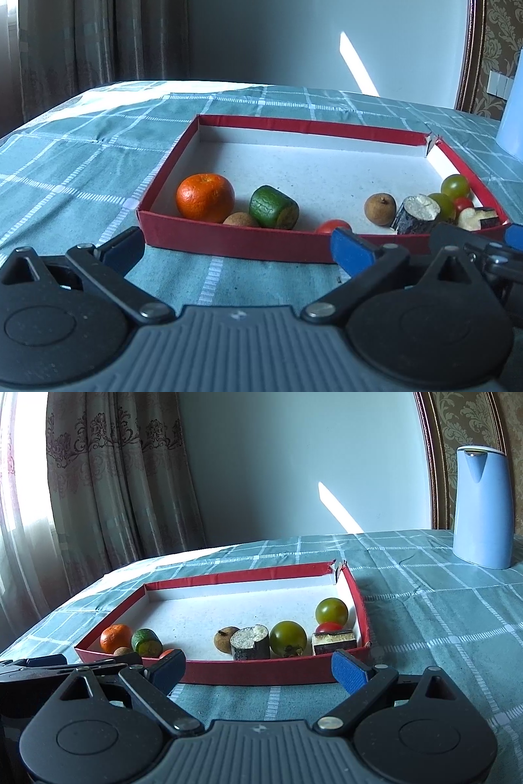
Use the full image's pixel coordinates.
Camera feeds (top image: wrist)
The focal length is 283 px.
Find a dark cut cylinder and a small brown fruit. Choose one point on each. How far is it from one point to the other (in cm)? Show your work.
Dark cut cylinder: at (414, 214), depth ~ 18.2 cm
Small brown fruit: at (241, 220), depth ~ 18.6 cm
Gap in the image plane ~ 13.2 cm
Depth gap = 18.6 - 18.2 = 0.4 cm
Straight-line distance = sqrt(gap in the image plane**2 + depth gap**2) = sqrt(13.2**2 + 0.4**2) = 13.2 cm
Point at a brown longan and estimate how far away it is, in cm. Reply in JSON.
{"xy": [379, 209], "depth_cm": 20.6}
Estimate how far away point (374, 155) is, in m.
0.325
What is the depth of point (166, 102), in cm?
48.7
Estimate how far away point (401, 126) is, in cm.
43.2
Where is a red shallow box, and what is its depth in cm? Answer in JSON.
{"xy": [238, 243], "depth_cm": 17.6}
